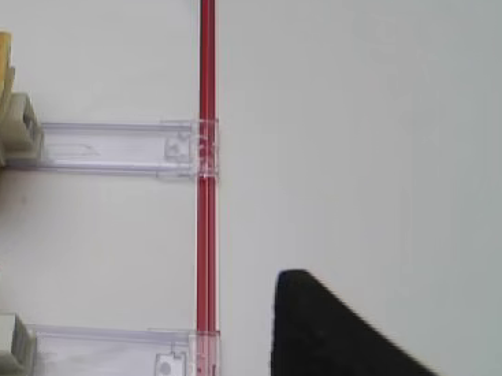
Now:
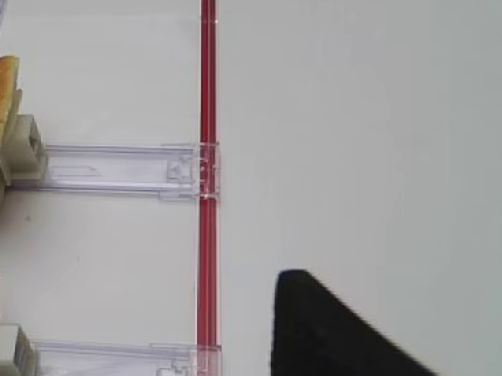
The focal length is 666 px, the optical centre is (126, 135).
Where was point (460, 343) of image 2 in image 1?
[461, 327]
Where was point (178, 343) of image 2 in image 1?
[177, 328]
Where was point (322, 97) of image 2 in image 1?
[325, 70]
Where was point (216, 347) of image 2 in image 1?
[215, 333]
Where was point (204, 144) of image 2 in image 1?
[203, 120]
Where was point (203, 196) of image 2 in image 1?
[202, 175]
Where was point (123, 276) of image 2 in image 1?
[121, 259]
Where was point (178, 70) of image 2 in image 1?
[177, 41]
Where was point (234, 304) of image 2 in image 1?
[234, 287]
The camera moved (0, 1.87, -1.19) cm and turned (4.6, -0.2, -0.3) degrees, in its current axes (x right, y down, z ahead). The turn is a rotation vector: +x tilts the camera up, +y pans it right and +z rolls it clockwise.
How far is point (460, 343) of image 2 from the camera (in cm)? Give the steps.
Match in image 1: (461, 327)
Lens distortion: small
Without the rotation = (461, 327) rotated by (-4.6, 0.2, 0.3) degrees = (472, 389)
Shift in y = 389 - 343 = 46 px
Pixels from centre = 389 - 135 = 254 px
Depth = (focal length · move down - pixels from centre · move ahead) / shift = (666 · 1.87 - 254 · (-1.19)) / 46 = (1245.42 - (-302.26)) / 46 = 1547.68 / 46 = 33.6 cm
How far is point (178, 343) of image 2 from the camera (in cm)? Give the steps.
Match in image 1: (177, 328)
Lens distortion: small
Without the rotation = (177, 328) rotated by (-4.6, 0.2, 0.3) degrees = (180, 388)
Shift in y = 388 - 343 = 45 px
Pixels from centre = 388 - 135 = 253 px
Depth = (focal length · move down - pixels from centre · move ahead) / shift = (666 · 1.87 - 253 · (-1.19)) / 45 = (1245.42 - (-301.07)) / 45 = 1546.49 / 45 = 34.4 cm
